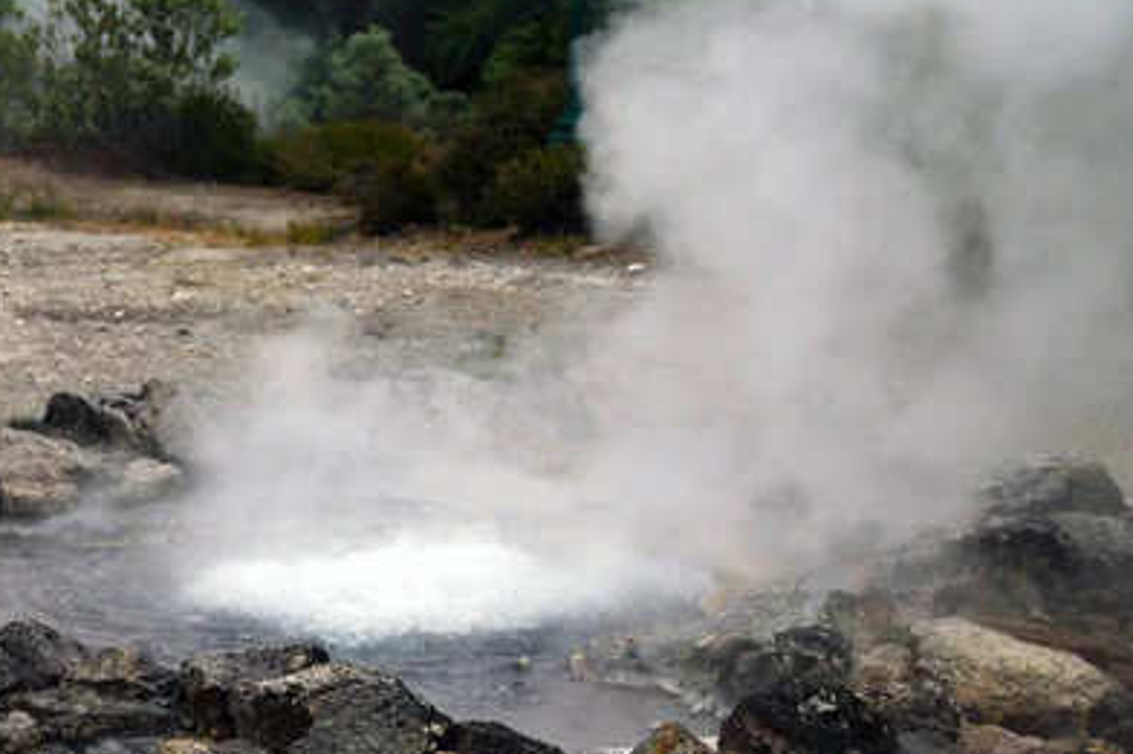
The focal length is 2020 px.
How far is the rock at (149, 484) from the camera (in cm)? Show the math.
Opposite edges: (115, 488), (184, 475)
Actual size ~ 29.6 cm
Size in the image = sqrt((184 - 115)**2 + (488 - 475)**2) = 70 px
Distance from the camera = focal length * actual size / size in the image = 2020 * 29.6 / 70 = 854.2 cm
